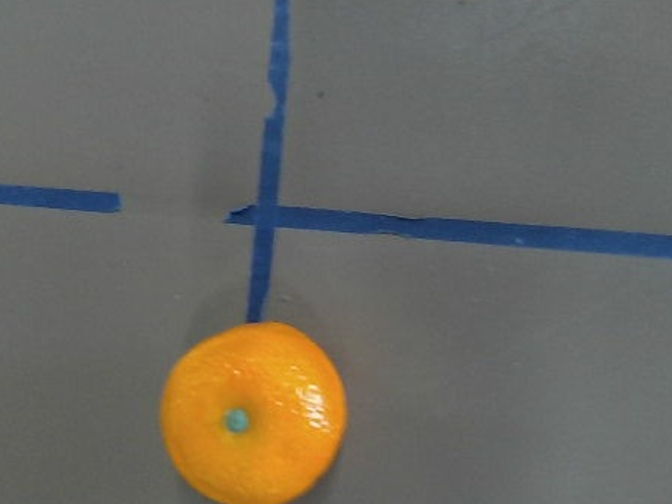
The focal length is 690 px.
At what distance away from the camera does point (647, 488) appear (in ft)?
0.953

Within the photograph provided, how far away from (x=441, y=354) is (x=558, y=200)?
3.31 inches

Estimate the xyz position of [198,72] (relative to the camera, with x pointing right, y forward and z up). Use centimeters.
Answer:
(-6.5, 32.8, 8.5)

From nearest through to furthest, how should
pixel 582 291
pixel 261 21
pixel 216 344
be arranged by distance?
pixel 216 344, pixel 582 291, pixel 261 21

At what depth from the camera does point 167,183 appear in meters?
0.328

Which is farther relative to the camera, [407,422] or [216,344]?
[407,422]

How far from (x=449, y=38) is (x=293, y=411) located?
0.176 m

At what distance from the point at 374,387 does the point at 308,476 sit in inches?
2.18

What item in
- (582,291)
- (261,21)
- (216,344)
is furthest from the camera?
(261,21)

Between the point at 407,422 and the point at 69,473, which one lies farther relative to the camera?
the point at 69,473

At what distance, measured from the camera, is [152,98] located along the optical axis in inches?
13.04

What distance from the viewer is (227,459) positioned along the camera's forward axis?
0.865ft

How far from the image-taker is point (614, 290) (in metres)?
0.295

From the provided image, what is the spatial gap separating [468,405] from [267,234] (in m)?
0.118

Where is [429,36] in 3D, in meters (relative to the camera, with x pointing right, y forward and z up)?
(0.042, 0.312, 0.097)

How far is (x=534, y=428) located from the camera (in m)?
0.298

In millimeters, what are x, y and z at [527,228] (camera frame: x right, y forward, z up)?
(83, 302, 10)

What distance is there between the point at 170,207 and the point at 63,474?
0.453ft

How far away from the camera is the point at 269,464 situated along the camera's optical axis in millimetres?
263

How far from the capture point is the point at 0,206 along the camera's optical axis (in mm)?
342

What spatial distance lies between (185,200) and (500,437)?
0.585 ft

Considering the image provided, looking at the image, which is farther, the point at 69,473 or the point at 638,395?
the point at 69,473

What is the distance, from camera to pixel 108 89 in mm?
335
